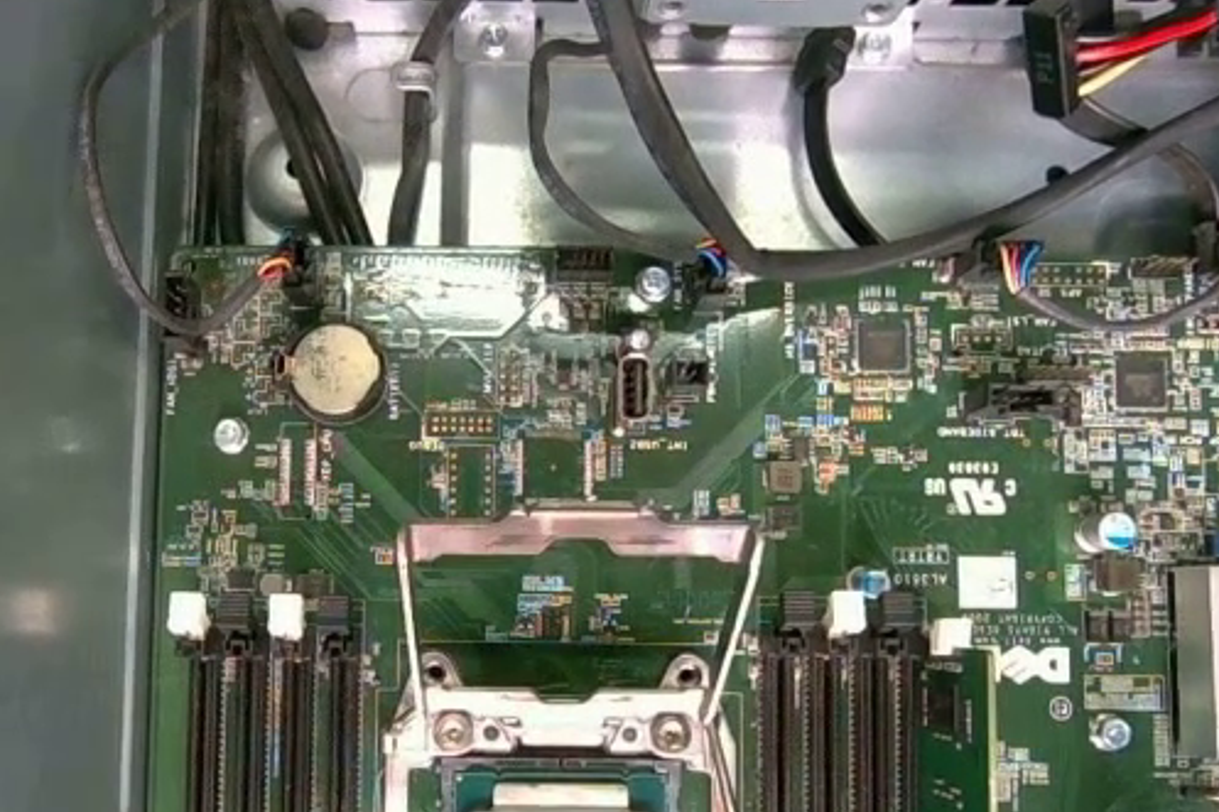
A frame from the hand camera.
Q1. Assuming the round coin battery stays put, should the cpu cover near column 575, row 531 be carried down or up in the picture to reach it?
Options: up | down
A1. up

Q2. Would a person carrying the green motherboard near column 869, row 435 over to the cpu cover near column 575, row 531 have to move it toward the right or the left side of the photo?
Options: left | right
A2. left

Q3. Which way across the photo must the cpu cover near column 575, row 531 be dragged so that it reaches the round coin battery? Answer right or left.
Options: right | left
A3. left

Q4. Quick one: the round coin battery narrower than 6 cm?
Options: No | Yes
A4. Yes

